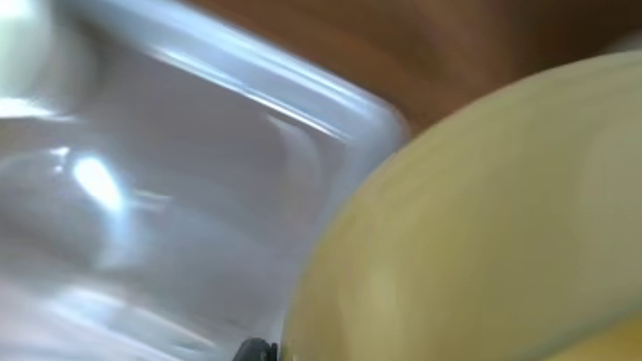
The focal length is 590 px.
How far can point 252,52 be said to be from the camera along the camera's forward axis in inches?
12.79

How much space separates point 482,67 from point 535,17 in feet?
0.132

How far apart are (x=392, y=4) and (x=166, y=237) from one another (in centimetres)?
18.3

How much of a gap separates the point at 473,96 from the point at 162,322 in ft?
0.715

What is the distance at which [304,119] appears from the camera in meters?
0.329

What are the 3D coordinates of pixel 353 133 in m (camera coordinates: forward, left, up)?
(0.331, -0.018, 0.026)

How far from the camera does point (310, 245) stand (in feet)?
1.089

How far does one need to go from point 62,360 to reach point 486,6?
1.031ft

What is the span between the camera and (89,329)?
0.327 meters

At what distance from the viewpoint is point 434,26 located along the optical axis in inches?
13.03

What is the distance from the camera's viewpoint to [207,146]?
12.83 inches

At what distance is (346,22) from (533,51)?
0.347ft

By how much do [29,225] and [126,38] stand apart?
120mm

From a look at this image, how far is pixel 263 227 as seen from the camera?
33.0cm

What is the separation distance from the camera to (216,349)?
0.332 metres

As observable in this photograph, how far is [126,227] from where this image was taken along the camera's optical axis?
1.067 feet

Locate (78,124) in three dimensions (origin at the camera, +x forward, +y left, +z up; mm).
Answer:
(321, 138, 32)

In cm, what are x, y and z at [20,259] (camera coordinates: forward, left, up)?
(32.3, 17.3, -4.5)
